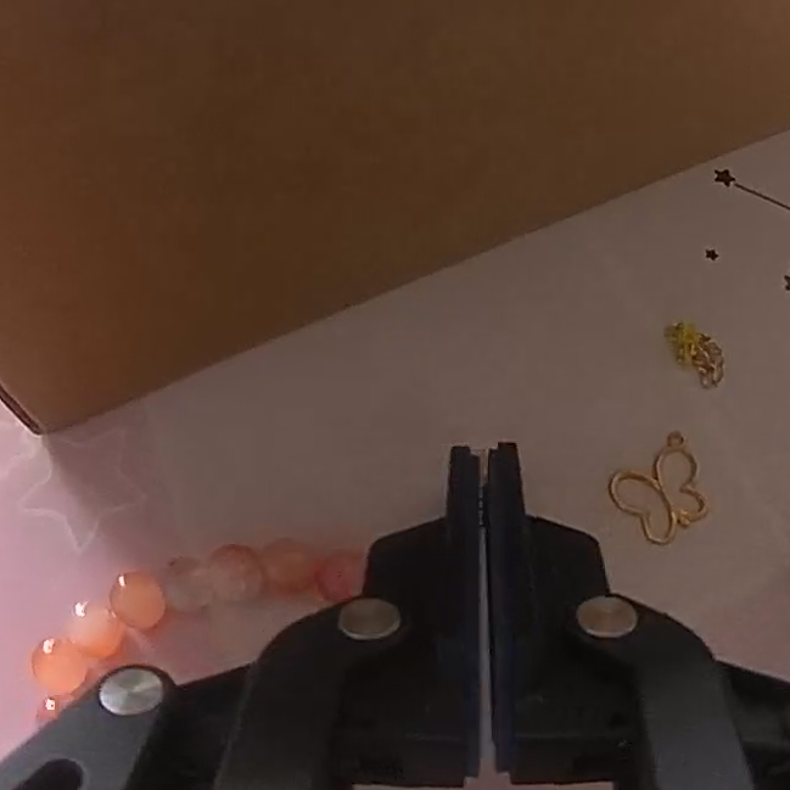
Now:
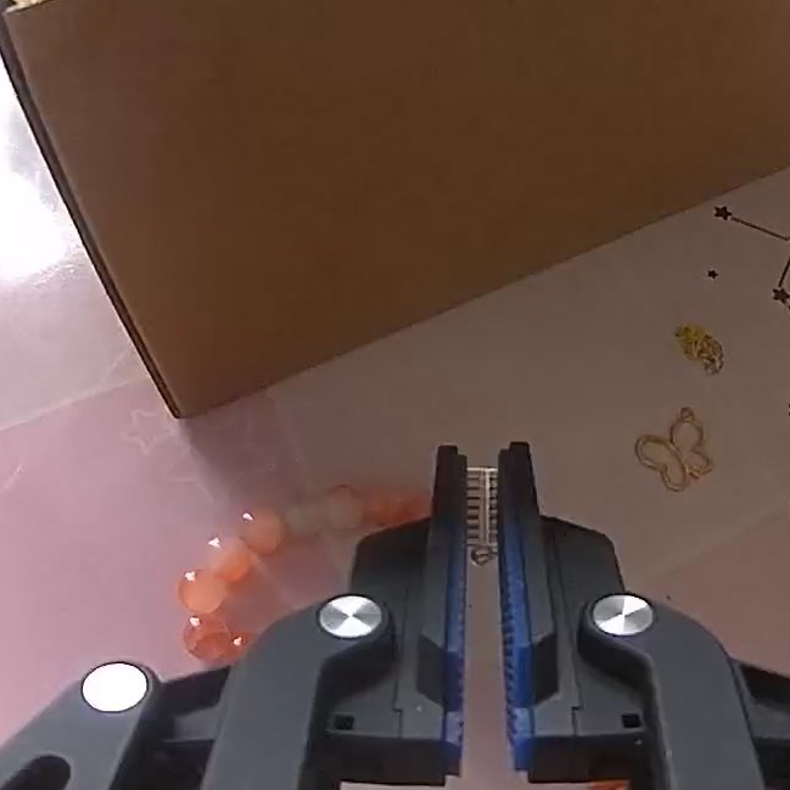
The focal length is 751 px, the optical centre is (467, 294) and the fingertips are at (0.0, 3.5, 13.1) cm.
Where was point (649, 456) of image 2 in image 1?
[627, 497]
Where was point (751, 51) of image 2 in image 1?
out of view
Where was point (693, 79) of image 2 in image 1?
[694, 8]
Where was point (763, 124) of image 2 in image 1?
[777, 71]
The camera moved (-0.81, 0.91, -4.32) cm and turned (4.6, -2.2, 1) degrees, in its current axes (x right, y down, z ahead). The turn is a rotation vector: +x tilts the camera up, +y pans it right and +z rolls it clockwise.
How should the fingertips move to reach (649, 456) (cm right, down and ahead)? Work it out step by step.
Same point in image 1: (627, 497)
Lens distortion: small
Corrected for the turn = (627, 497) rotated by (-4.6, 2.2, -1) degrees = (666, 562)
Disparity in y = 562 − 456 = 106 px
Pixels from centre = 562 − 294 = 268 px
Depth = (focal length × move down − pixels from centre × move ahead) / disparity = (751 × 0.91 − 268 × (-4.32)) / 106 = (683.41 − (-1157.76)) / 106 = 1841.17 / 106 = 17.4 cm
Right of the camera ≈ 4.4 cm
Down from the camera ≈ 3.9 cm
From the fingertips = (right, down, depth) − fingertips = (4.4, 3.9, 17.4) − (0.0, 3.5, 13.1) = (4.4, 0.4, 4.3) cm
Between the fingers? no
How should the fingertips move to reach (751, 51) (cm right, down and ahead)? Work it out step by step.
Same point in image 1: out of view, so can't triangulate
Depth by eye ≈ 17.4 cm
Right of the camera ≈ 7.2 cm
Down from the camera ≈ -6.2 cm
From the fingertips = (right, down, depth) − fingertips = (7.2, -6.2, 17.4) − (0.0, 3.5, 13.1) = (7.2, -9.7, 4.3) cm
Between the fingers? no
